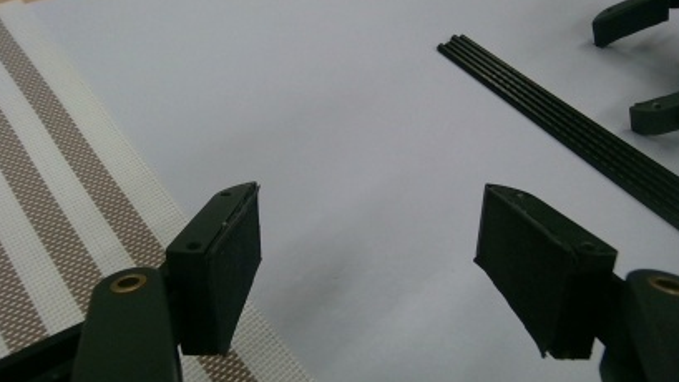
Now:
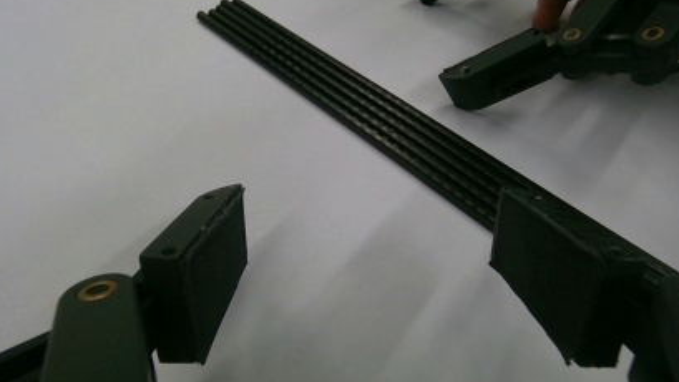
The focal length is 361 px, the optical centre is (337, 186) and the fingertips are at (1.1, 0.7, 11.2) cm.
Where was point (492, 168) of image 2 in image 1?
[670, 179]
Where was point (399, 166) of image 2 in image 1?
[594, 168]
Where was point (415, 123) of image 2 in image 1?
[606, 139]
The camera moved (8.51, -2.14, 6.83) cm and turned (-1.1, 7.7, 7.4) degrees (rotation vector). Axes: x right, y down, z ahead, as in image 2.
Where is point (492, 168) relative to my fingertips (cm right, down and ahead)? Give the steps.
Same point in image 1: (670, 179)
Lens distortion: small
Corrected for the turn = (670, 179) rotated by (1.1, -7.7, -7.4) degrees = (587, 138)
Parallax in x = 587 - 492 = 95 px
Pixels from centre = 587 - 337 = 250 px
Depth = (focal length * move right - pixels from centre * move ahead) / parallax = (361 * 8.51 - 250 * 6.83) / 95 = (3072.11 - 1707.5) / 95 = 1364.61 / 95 = 14.4 cm
Right of the camera = (x - centre x) * depth / focal length = (492 - 337) * 14.4 / 361 = 6.2 cm
Down from the camera = (y - centre y) * depth / focal length = (168 - 186) * 14.4 / 361 = -0.7 cm
Offset = (right, down, depth) - fingertips = (6.2, -0.7, 14.4) - (1.1, 0.7, 11.2) = (5.1, -1.4, 3.2) cm
Between the fingers? no
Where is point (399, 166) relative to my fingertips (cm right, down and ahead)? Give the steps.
Same point in image 1: (594, 168)
Lens distortion: small
Corrected for the turn = (594, 168) rotated by (1.1, -7.7, -7.4) degrees = (523, 135)
Parallax in x = 523 - 399 = 124 px
Pixels from centre = 523 - 337 = 186 px
Depth = (focal length * move right - pixels from centre * move ahead) / parallax = (361 * 8.51 - 186 * 6.83) / 124 = (3072.11 - 1270.38) / 124 = 1801.73 / 124 = 14.5 cm
Right of the camera = (x - centre x) * depth / focal length = (399 - 337) * 14.5 / 361 = 2.5 cm
Down from the camera = (y - centre y) * depth / focal length = (166 - 186) * 14.5 / 361 = -0.8 cm
Offset = (right, down, depth) - fingertips = (2.5, -0.8, 14.5) - (1.1, 0.7, 11.2) = (1.4, -1.5, 3.3) cm
Between the fingers? no
